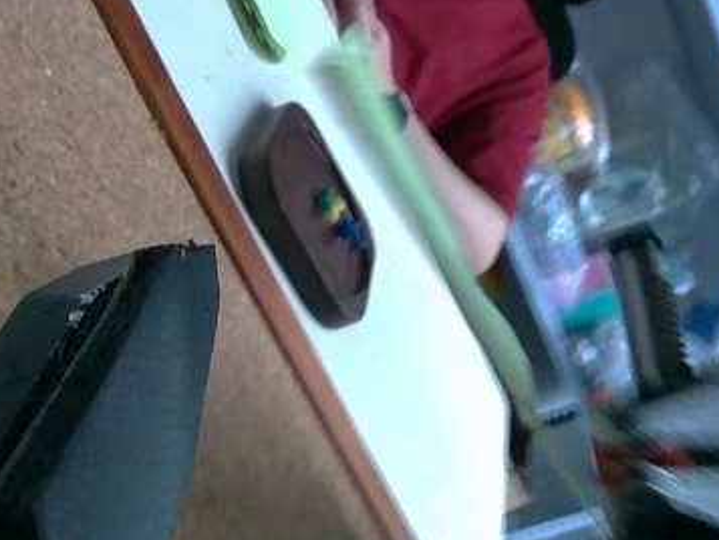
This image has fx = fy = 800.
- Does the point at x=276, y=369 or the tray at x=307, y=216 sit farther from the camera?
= tray at x=307, y=216
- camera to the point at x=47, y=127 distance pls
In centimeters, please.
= 20
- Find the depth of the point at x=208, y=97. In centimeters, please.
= 32
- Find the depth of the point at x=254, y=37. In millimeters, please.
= 401
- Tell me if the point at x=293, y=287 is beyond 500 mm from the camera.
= No.
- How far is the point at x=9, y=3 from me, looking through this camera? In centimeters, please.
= 20
